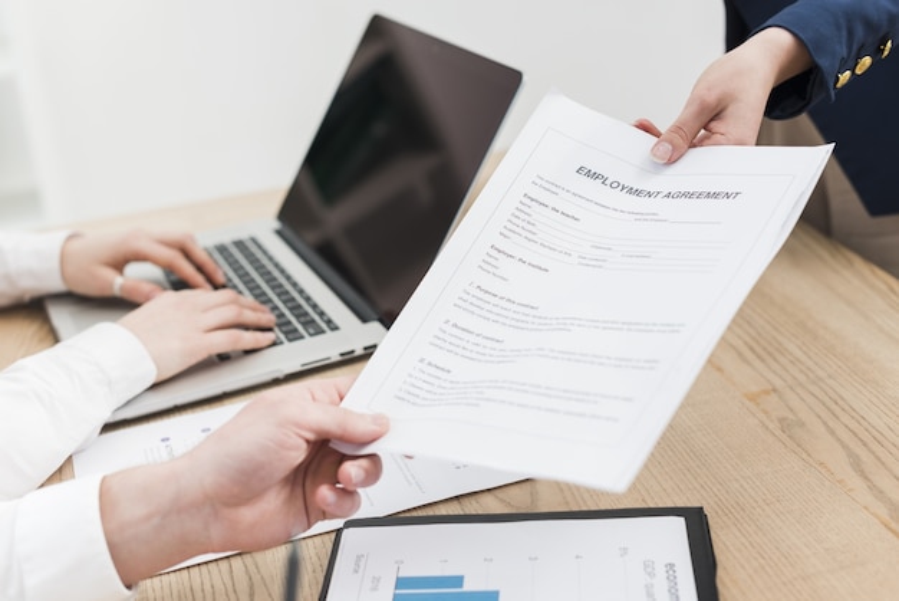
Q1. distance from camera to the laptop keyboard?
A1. roughly 1.34 meters

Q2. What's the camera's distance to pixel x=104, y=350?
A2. roughly 1.18 meters

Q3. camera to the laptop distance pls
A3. roughly 1.38 meters

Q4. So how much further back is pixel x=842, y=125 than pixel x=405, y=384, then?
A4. roughly 0.41 meters

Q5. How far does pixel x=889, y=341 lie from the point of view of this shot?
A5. roughly 1.17 meters

